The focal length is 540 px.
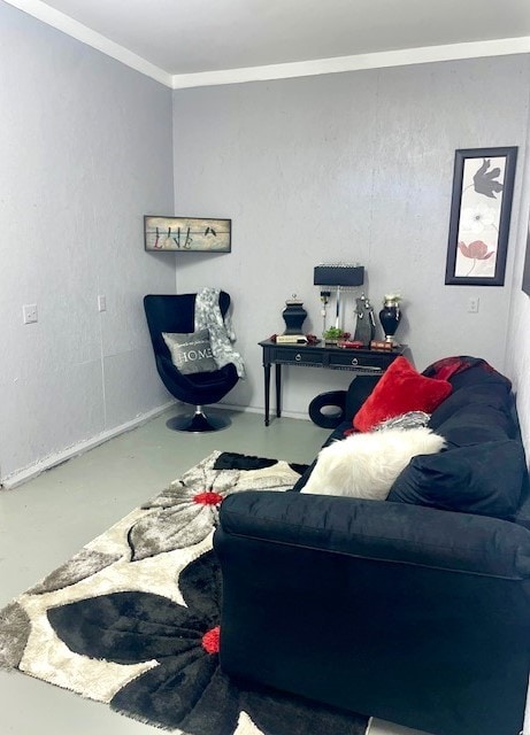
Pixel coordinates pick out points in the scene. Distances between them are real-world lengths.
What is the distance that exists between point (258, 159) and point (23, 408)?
271cm

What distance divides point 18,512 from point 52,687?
1.36m

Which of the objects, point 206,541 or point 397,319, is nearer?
point 206,541

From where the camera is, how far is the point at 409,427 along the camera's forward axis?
2404mm

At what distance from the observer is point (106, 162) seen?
3916mm

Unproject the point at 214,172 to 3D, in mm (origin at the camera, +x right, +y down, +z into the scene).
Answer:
(-436, -1681, 4625)

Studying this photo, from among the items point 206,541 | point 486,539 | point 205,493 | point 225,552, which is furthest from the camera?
point 205,493

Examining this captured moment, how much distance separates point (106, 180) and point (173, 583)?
2.92m

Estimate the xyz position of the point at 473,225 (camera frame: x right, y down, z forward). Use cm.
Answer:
(154, -105, 396)

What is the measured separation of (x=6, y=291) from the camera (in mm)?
3162

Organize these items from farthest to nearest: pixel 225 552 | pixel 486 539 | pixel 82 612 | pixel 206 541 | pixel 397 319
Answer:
pixel 397 319 → pixel 206 541 → pixel 82 612 → pixel 225 552 → pixel 486 539

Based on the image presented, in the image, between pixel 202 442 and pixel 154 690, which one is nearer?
pixel 154 690

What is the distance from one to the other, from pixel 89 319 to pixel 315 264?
1853 mm

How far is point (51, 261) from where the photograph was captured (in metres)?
3.48

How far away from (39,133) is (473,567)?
335 centimetres

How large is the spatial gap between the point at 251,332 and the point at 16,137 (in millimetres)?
2344

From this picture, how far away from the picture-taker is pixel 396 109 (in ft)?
13.2

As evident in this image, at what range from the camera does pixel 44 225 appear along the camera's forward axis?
340 centimetres

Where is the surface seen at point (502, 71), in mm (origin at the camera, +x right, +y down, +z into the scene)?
(1655, -2059, 3729)

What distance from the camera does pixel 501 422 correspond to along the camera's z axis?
2.02 metres

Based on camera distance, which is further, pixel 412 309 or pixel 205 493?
pixel 412 309

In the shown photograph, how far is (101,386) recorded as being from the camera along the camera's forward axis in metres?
4.07

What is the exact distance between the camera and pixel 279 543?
5.13ft
